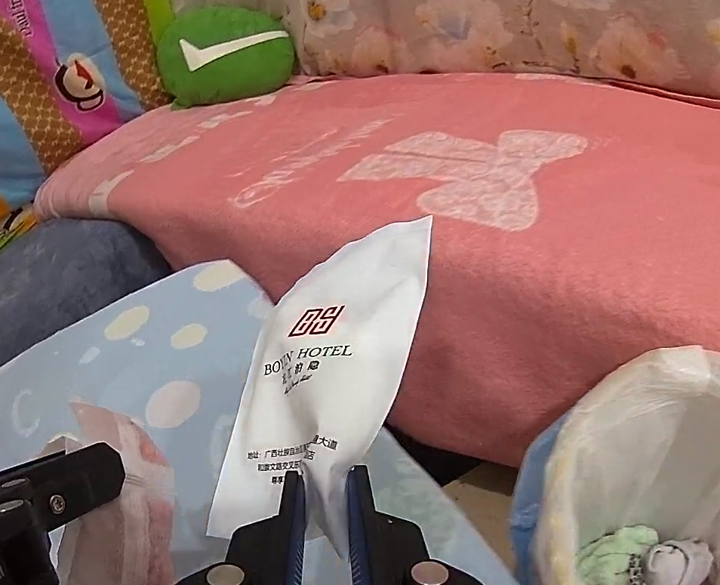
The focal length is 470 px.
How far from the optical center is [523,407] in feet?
1.223

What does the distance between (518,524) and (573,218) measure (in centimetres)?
25.1

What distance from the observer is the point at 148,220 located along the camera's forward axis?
62.7cm

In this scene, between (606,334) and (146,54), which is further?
(146,54)

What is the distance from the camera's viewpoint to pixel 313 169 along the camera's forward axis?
1.731 feet

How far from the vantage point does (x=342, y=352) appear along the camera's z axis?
133 millimetres

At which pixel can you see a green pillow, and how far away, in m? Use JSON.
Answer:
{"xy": [223, 53], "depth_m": 1.043}

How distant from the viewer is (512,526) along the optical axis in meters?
0.223

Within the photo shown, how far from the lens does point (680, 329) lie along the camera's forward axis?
10.38 inches

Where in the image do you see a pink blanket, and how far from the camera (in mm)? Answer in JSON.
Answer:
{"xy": [551, 257], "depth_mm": 324}

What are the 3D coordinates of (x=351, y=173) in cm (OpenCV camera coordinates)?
(-0.8, -12.7, 49.1)

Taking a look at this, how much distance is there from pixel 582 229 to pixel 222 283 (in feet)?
1.096

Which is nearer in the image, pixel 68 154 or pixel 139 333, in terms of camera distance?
pixel 139 333

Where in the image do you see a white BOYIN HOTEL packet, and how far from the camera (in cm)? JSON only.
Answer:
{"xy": [324, 385], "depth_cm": 12.9}

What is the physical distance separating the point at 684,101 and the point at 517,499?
2.700ft

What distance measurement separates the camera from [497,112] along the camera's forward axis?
2.072 ft

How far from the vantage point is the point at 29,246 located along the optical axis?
76.2cm

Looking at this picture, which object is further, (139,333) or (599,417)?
(139,333)

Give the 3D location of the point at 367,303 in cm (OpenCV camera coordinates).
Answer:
(0.2, 0.3, 14.3)

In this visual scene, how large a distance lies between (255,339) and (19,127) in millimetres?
860
